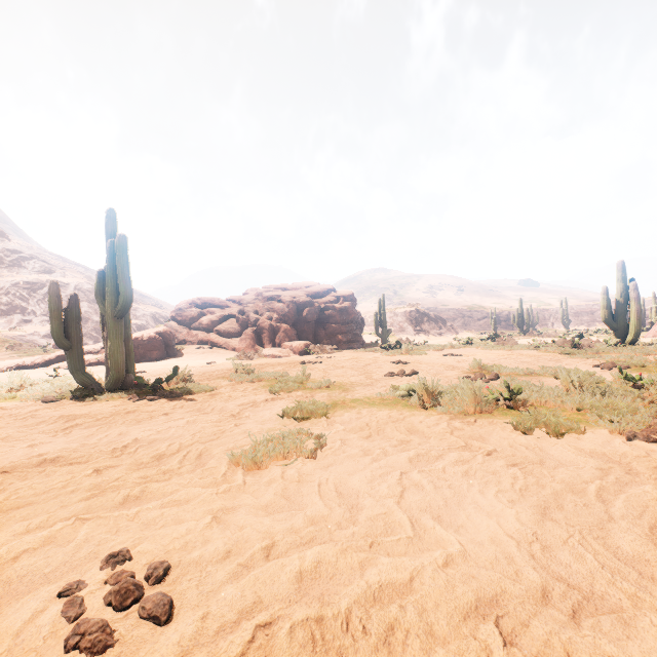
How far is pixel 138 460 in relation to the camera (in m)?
2.79

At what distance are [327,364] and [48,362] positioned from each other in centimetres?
1134

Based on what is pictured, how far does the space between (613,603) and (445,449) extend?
5.04ft

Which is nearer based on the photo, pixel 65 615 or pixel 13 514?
pixel 65 615

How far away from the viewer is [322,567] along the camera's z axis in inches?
55.4

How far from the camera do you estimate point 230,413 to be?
441cm

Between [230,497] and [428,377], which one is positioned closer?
[230,497]

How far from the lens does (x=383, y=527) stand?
1.68 m

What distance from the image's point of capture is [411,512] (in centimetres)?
183

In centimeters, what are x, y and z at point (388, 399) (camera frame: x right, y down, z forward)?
(88, 105, 483)

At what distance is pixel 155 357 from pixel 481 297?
6766cm

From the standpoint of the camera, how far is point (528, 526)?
1.60m

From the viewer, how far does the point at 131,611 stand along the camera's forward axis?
1.22 m

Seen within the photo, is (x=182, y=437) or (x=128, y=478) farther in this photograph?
(x=182, y=437)

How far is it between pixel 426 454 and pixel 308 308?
15904 mm

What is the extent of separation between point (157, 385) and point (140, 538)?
489 cm

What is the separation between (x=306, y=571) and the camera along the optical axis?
54.3 inches

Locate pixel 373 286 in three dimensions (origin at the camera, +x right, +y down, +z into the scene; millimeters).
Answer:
(10416, -9698, 76625)

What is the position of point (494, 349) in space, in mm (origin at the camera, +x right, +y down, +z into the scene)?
(6506, 826, 12891)

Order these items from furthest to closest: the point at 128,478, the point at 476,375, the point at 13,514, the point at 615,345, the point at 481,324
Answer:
1. the point at 481,324
2. the point at 615,345
3. the point at 476,375
4. the point at 128,478
5. the point at 13,514

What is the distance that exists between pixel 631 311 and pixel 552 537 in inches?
503

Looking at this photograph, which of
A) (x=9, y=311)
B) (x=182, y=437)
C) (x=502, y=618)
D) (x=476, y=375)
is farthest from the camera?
(x=9, y=311)

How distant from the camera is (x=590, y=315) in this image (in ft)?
174
